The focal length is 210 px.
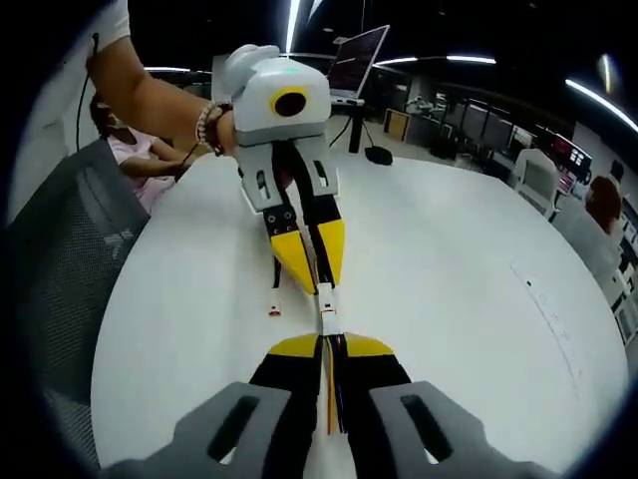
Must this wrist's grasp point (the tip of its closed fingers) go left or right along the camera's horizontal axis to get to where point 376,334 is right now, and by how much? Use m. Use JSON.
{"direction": "right", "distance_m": 0.031}

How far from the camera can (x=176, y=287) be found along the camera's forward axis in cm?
17.5

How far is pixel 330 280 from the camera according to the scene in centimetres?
15.2

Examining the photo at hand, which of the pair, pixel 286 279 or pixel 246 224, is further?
pixel 246 224

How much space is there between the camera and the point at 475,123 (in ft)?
11.259

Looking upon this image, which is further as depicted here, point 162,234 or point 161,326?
point 162,234

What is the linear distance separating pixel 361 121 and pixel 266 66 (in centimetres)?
62.3

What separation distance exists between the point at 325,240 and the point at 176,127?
24.5 cm

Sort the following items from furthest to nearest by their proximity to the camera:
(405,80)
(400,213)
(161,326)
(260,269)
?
(405,80), (400,213), (260,269), (161,326)

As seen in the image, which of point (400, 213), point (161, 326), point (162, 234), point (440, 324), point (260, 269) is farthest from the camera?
point (400, 213)

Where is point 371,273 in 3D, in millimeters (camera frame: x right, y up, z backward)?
(48, -34, -220)

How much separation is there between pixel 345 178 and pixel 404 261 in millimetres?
232

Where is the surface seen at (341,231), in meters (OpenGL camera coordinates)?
(0.011, 0.008, -0.155)

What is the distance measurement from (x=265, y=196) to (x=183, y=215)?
8.29 inches

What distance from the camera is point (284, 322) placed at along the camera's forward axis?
0.168 meters

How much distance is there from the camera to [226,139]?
6.94 inches

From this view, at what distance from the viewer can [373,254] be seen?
24.2cm

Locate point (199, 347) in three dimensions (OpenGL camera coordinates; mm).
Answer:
(-105, -87, -136)

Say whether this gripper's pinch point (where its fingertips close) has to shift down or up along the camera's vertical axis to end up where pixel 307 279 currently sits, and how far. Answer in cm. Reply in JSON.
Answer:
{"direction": "up", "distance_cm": 2.9}

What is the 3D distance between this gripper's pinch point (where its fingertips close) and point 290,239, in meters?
0.069

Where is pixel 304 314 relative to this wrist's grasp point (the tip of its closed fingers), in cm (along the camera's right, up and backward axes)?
(-3.0, -0.8, -4.8)

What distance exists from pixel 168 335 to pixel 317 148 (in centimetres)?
21.3

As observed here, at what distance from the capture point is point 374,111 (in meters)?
4.083

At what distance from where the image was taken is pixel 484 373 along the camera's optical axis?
129mm

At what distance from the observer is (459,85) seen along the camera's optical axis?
10.439 feet

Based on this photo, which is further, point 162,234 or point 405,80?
point 405,80

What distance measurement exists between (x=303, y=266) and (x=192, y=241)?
17.5 cm
